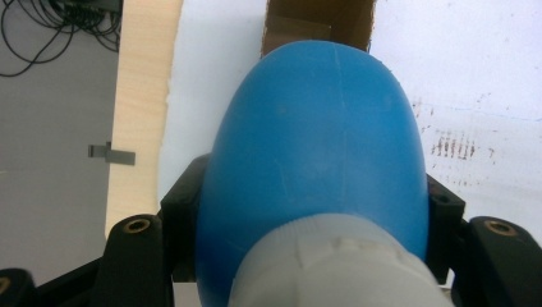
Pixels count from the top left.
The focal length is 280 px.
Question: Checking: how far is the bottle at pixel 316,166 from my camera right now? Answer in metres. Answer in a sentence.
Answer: From the lens, the bottle at pixel 316,166 is about 0.069 metres away.

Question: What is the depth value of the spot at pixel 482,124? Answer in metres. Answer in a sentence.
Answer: The spot at pixel 482,124 sits 0.442 metres from the camera.

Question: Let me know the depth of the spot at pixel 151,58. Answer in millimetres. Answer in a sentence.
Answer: From where the picture was taken, the spot at pixel 151,58 is about 420 millimetres away.

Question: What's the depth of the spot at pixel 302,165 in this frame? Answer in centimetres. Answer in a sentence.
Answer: The depth of the spot at pixel 302,165 is 6.9 centimetres.

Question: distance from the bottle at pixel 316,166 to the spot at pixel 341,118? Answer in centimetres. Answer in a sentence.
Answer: In the real scene, the bottle at pixel 316,166 and the spot at pixel 341,118 are separated by 1.5 centimetres, point to point.

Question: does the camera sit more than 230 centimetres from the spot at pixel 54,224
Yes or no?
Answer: no

